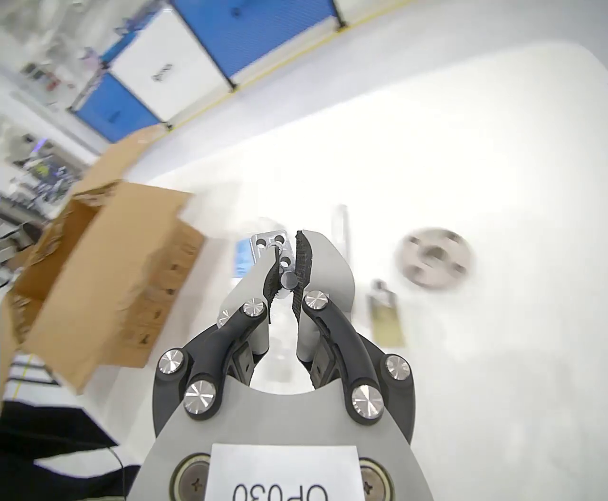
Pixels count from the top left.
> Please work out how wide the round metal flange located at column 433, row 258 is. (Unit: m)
0.058m
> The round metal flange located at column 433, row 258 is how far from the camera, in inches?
7.9in
